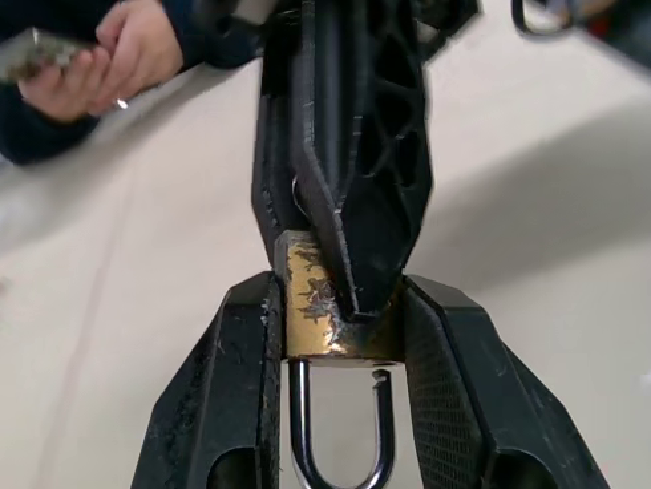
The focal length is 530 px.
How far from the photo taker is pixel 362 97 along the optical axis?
9.6 centimetres

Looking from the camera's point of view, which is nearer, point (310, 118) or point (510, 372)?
point (510, 372)

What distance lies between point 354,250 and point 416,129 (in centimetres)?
2.8

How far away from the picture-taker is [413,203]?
0.100 metres

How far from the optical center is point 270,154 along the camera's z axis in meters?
0.126

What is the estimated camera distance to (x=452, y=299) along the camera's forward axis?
0.082 meters

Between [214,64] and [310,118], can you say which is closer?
[310,118]

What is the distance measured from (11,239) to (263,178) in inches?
21.84

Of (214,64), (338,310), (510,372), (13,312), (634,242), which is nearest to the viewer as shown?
(510,372)

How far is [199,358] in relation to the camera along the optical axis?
72mm

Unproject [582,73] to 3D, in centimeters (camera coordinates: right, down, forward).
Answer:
(15.3, -10.2, 32.1)

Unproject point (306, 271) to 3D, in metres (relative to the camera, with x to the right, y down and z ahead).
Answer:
(-0.003, 0.005, 0.091)

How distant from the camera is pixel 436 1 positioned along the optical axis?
140 millimetres

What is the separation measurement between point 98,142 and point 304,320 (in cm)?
68.6

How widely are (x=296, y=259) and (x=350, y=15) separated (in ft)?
0.161

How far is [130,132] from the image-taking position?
25.91 inches

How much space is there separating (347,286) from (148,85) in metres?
0.592

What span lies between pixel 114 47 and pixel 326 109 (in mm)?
542

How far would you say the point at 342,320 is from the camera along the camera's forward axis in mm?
90

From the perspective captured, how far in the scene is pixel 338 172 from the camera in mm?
95

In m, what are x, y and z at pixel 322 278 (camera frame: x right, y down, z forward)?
(-0.001, 0.006, 0.091)

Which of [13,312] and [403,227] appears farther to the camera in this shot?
[13,312]

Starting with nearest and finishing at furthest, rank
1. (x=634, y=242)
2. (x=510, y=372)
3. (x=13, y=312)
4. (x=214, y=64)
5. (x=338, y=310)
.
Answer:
(x=510, y=372)
(x=338, y=310)
(x=634, y=242)
(x=13, y=312)
(x=214, y=64)
